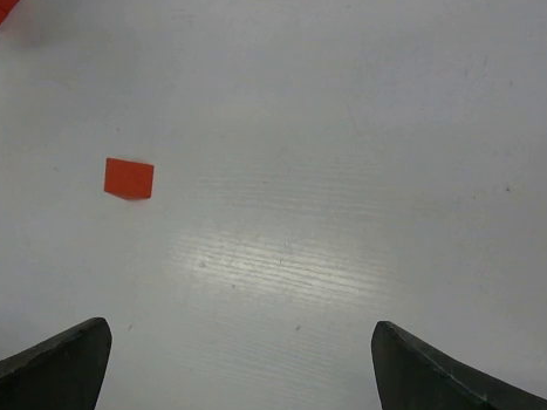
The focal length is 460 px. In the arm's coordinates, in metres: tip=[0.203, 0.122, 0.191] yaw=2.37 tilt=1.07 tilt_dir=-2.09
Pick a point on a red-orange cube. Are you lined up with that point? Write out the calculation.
Red-orange cube: at (127, 178)
Where the gripper would land if it went straight down: (357, 336)
Error right in the picture ≈ -0.181 m
Error up in the picture ≈ 0.128 m
Picture right, in the arm's axes = (cos(yaw), sin(yaw)) = (cos(2.37), sin(2.37)) = (-0.717, 0.697)
Picture up, in the arm's axes = (-sin(yaw), cos(yaw)) = (-0.697, -0.717)
Move = error right × picture right + error up × picture up = -0.181 × (-0.717, 0.697) + 0.128 × (-0.697, -0.717) = (0.041, -0.218) m
Goal = tip + move = (0.203, 0.122) + (0.041, -0.218) = (0.244, -0.096) m
Distance to move = √(0.041² + (-0.218)²) = 0.222 m
Lined up (within 0.02 m)? 0.222 ≥ 0.02, so no
